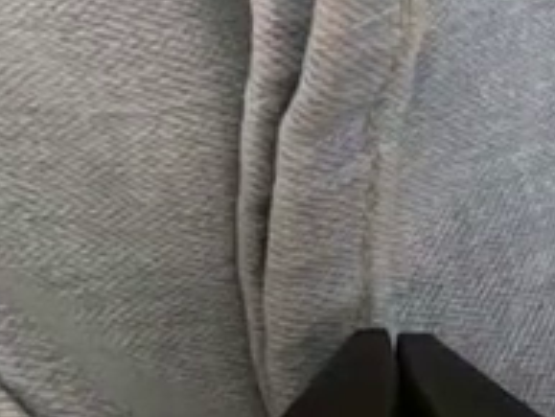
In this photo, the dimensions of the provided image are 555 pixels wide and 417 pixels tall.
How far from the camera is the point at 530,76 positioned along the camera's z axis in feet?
0.389

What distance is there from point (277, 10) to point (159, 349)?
43mm

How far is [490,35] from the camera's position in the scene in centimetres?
11.6

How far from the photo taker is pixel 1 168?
0.106 meters

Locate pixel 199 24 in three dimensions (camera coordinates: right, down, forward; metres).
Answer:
(-0.009, -0.021, 0.106)

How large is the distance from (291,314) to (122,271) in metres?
0.021

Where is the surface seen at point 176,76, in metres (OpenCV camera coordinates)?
(-0.011, -0.015, 0.106)

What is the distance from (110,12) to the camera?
0.337ft

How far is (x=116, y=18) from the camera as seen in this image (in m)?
0.103

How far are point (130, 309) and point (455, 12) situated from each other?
0.053m

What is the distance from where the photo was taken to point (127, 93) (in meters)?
0.105

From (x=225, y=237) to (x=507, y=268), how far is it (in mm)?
38

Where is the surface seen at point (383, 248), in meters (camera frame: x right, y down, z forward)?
(0.013, 0.005, 0.116)

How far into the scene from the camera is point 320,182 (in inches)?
4.33

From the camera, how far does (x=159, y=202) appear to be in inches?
4.34

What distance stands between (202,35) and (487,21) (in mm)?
36

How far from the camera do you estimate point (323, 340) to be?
115mm
